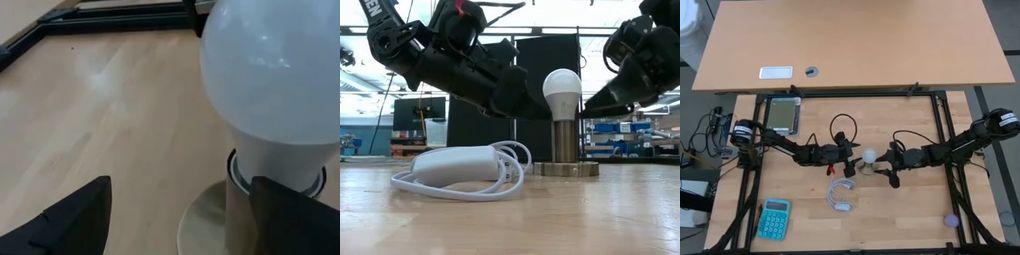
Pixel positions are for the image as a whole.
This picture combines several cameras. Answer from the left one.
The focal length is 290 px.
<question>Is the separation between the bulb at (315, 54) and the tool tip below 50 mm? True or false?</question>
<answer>false</answer>
